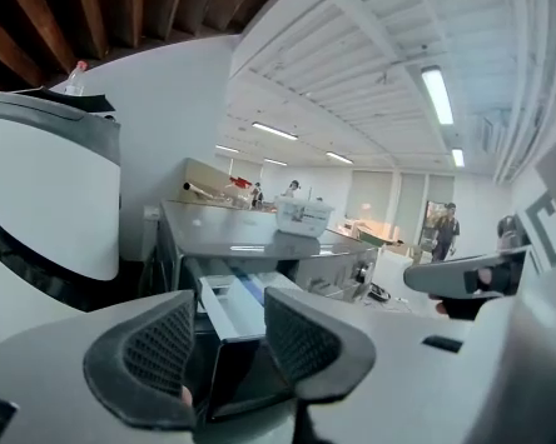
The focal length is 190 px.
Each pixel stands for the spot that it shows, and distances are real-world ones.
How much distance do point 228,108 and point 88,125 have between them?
3606 millimetres

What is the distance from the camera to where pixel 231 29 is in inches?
46.63

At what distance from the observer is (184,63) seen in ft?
3.661

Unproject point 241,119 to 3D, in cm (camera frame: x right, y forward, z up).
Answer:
(-70.3, 357.3, 216.7)

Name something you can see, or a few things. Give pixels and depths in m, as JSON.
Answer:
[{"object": "drawer", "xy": [229, 299], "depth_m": 0.242}]

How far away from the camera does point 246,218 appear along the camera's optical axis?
2.053 ft

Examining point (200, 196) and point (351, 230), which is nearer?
point (200, 196)

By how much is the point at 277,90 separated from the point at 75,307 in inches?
119.90

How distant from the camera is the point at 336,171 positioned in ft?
18.595

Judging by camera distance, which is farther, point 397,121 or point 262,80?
point 397,121

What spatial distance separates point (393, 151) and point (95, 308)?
5882 millimetres

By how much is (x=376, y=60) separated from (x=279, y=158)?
12.355ft

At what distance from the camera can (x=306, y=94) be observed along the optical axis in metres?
2.609

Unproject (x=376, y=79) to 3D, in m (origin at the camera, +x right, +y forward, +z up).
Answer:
(1.321, 1.942, 1.695)

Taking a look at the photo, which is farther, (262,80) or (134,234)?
(262,80)

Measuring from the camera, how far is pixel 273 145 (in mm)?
4801

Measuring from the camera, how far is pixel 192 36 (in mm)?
1016

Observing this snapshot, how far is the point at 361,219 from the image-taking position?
5644 mm
